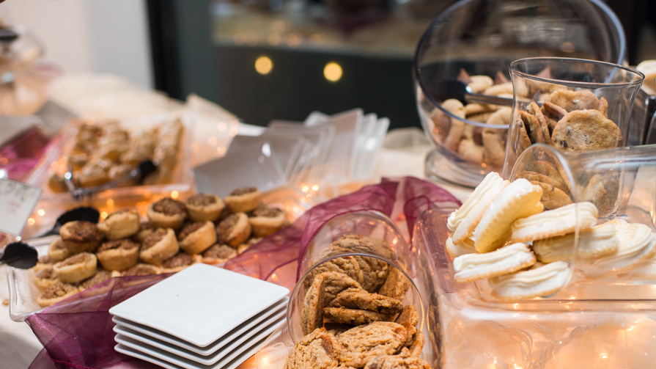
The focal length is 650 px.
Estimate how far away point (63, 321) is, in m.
0.632
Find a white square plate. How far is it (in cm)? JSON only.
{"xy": [200, 303], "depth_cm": 61.8}
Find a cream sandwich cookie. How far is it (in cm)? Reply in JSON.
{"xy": [554, 222], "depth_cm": 51.0}
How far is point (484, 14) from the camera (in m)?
1.029
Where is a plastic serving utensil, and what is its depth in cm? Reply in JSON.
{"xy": [111, 184], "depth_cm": 95.1}
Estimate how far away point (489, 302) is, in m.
0.542
